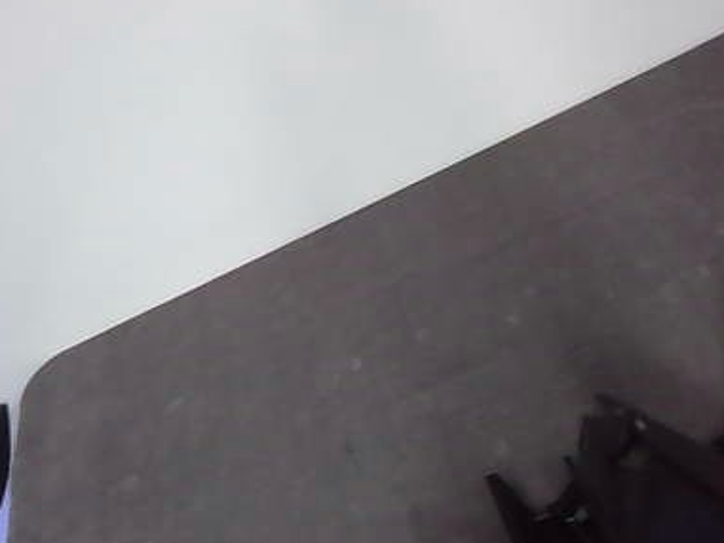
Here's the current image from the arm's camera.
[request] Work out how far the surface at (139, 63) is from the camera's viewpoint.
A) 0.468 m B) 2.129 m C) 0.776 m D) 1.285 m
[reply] C) 0.776 m
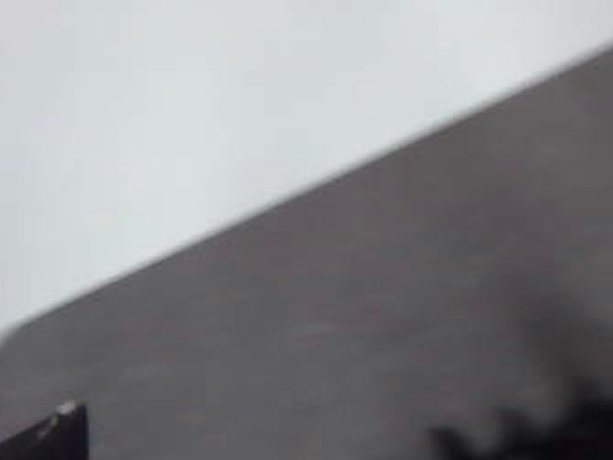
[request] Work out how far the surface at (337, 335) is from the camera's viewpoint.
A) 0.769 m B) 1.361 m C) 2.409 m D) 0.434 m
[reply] A) 0.769 m
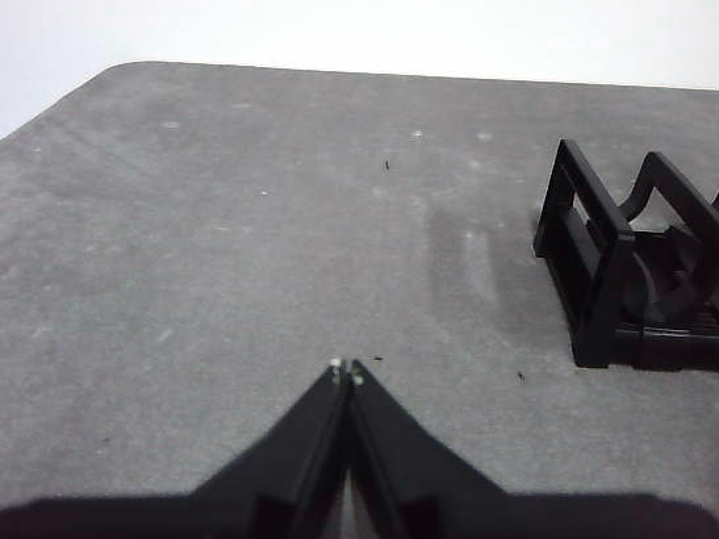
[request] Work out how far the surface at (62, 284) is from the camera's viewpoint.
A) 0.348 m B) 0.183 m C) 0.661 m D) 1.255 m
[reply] A) 0.348 m
